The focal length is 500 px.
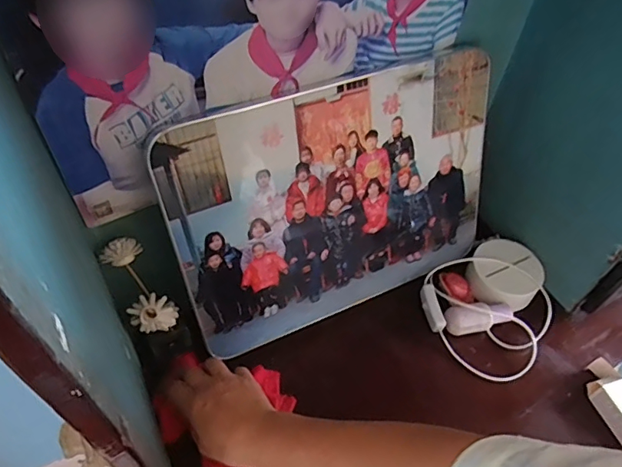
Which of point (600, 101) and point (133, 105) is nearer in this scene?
point (133, 105)

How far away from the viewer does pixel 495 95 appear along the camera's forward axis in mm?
660

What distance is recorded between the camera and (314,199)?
1.815 feet

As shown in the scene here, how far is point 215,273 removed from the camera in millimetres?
541

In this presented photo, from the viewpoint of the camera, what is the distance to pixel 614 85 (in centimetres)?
51.8

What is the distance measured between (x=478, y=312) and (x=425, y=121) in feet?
0.816

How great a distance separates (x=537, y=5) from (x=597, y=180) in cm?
21.1

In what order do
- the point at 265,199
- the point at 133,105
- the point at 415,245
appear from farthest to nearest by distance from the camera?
1. the point at 415,245
2. the point at 265,199
3. the point at 133,105

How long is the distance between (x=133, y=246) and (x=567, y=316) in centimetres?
55.6

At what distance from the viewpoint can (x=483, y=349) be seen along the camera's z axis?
0.636 m

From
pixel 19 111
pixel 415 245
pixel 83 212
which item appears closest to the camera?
pixel 19 111

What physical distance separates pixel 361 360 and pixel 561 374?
0.252 metres

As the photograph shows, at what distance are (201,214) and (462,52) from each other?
0.333 metres

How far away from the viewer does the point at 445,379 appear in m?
0.619

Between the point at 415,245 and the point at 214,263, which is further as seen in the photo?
the point at 415,245

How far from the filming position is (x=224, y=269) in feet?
1.788

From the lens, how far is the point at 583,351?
647mm

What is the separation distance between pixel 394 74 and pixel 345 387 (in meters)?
0.428

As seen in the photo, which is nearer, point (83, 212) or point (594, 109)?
point (83, 212)

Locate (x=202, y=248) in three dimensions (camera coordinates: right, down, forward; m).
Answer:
(-0.113, 0.016, 0.519)

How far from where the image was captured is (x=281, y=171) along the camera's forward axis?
51.8cm

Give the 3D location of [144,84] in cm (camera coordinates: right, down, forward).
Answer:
(-13.9, -12.5, 41.6)

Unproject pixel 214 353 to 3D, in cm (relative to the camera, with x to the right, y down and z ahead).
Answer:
(-11.5, 14.3, 59.3)
